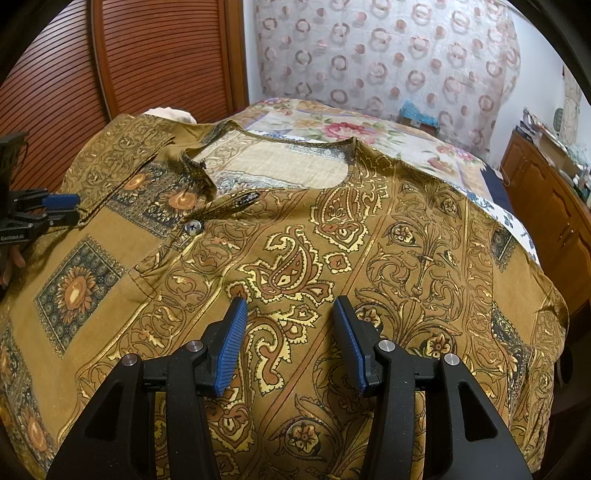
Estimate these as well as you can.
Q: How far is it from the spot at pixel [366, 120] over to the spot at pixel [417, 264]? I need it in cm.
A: 122.9cm
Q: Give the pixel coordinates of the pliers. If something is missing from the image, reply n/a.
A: n/a
